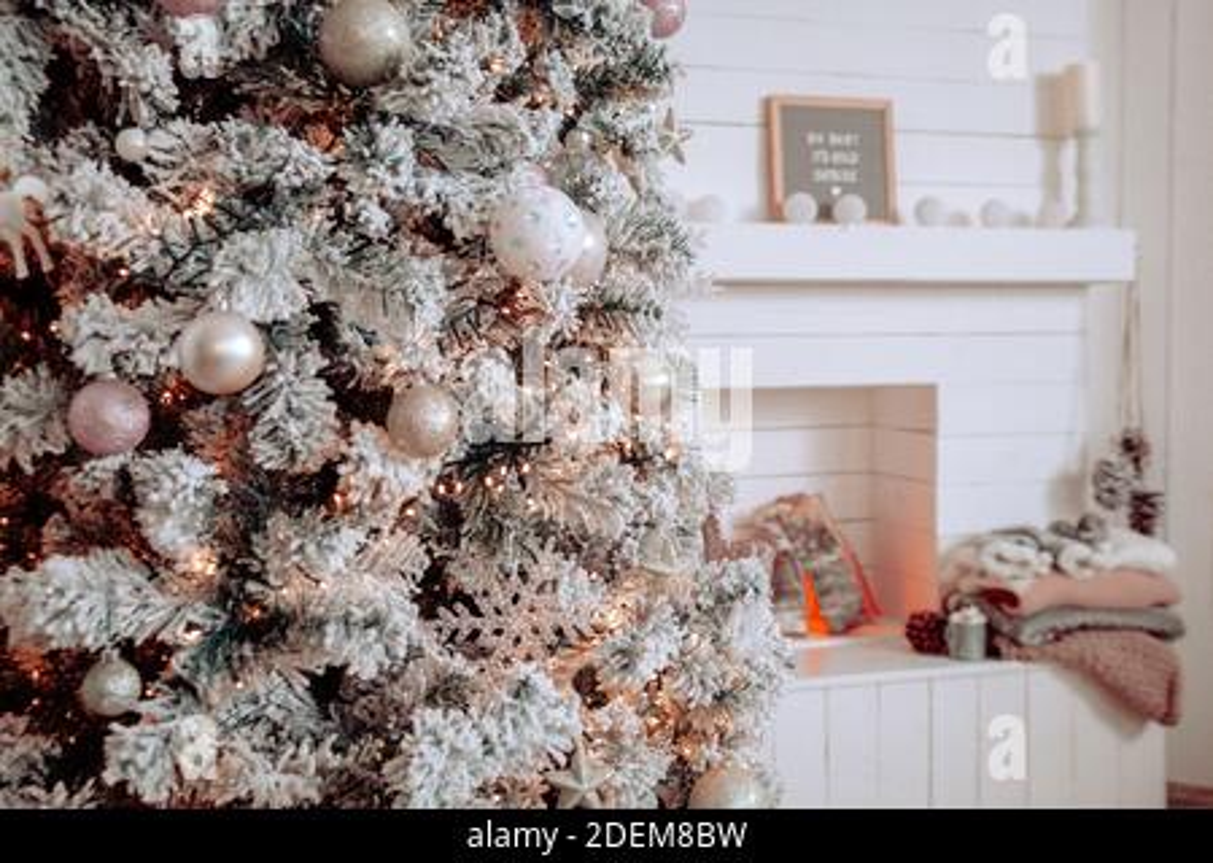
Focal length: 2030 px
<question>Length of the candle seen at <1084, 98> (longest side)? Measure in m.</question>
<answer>0.13 metres</answer>
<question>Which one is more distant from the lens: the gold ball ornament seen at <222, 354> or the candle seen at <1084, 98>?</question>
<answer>the candle</answer>
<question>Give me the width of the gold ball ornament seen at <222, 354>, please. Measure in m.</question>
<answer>0.08 metres</answer>
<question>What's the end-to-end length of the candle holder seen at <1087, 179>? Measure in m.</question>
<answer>0.17 metres</answer>
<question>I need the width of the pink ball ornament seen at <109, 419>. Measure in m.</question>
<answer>0.08 metres</answer>
